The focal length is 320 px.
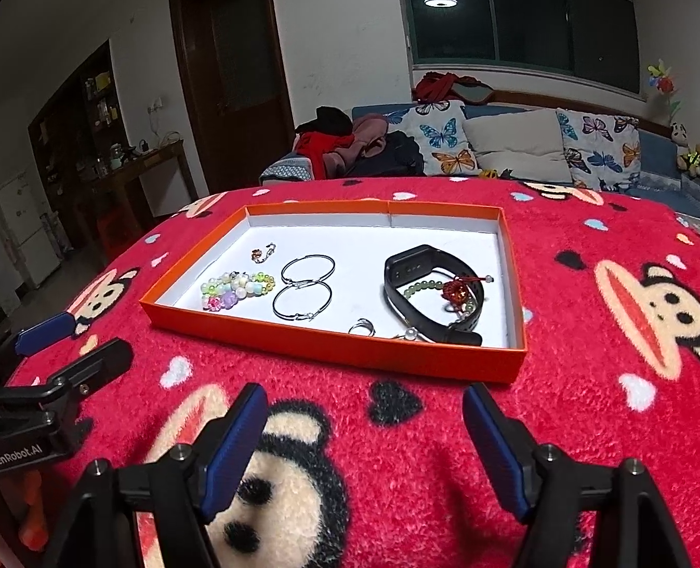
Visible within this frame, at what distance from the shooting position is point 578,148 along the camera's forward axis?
4.294 feet

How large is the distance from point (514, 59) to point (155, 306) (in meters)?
2.853

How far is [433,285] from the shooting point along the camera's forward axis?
0.240m

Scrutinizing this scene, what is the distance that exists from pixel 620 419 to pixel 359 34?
2.167m

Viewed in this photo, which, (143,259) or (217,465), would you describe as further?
(143,259)

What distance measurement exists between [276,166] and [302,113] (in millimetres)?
848

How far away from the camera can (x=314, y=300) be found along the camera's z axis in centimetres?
25.1

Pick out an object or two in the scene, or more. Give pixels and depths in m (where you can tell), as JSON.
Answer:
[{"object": "red blanket", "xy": [628, 434], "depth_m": 0.112}, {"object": "green bead bracelet", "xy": [421, 286]}, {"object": "small ring", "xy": [364, 324]}]

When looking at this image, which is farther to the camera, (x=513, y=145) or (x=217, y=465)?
(x=513, y=145)

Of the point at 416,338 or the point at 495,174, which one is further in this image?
the point at 495,174

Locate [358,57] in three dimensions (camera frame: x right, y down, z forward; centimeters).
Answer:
(3.2, -142.8, 163.1)

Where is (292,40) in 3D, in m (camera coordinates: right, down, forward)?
(-0.396, -1.592, 1.607)

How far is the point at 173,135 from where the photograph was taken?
212.6 cm

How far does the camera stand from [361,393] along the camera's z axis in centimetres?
17.5

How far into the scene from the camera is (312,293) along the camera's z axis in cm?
25.8

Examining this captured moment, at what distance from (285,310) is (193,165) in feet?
8.478

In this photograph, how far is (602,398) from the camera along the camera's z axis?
137mm

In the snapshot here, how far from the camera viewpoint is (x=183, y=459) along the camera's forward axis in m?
0.067
